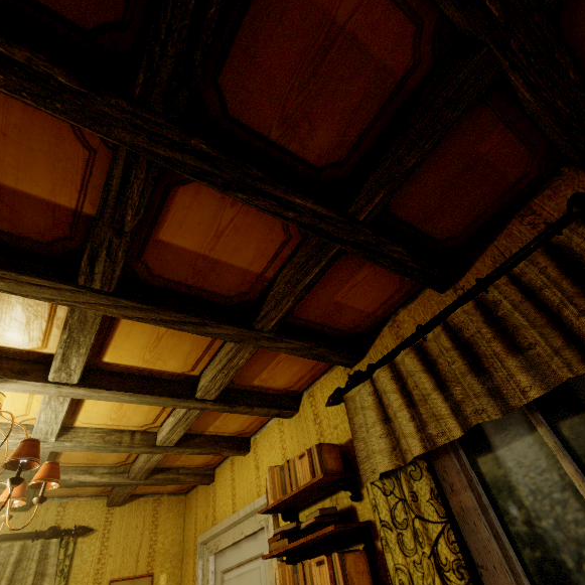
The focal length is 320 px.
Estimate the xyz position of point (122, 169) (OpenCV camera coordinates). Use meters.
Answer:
(-0.58, -0.42, 1.10)

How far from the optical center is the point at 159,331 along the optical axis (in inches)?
74.8

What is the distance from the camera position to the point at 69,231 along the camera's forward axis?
1.36m

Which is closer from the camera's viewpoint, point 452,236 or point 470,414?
point 470,414

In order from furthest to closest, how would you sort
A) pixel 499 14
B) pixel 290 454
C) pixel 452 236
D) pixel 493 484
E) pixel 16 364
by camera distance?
1. pixel 290 454
2. pixel 16 364
3. pixel 452 236
4. pixel 493 484
5. pixel 499 14

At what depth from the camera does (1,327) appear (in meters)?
1.68

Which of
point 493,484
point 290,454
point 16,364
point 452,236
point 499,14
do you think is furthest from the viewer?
point 290,454

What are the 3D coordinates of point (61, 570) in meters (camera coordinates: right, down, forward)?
(-2.16, 2.60, 3.14)

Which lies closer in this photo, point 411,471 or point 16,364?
point 411,471

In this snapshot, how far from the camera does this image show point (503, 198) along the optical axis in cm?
160

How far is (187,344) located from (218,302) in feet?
1.40

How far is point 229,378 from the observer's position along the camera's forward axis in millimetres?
2179

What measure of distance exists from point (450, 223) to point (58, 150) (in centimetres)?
173

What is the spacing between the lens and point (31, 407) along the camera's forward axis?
7.35 feet

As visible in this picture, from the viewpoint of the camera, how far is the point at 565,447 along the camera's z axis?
129 cm

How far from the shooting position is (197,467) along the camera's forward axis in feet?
11.9

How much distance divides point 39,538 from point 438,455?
3.94 metres

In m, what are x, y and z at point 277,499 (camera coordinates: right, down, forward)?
(-0.10, 1.42, 2.26)

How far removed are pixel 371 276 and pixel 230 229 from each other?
2.81 feet

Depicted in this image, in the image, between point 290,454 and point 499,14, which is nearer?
point 499,14

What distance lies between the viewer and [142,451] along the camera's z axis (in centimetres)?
276

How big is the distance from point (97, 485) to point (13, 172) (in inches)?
123

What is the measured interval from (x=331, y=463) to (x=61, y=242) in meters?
1.87
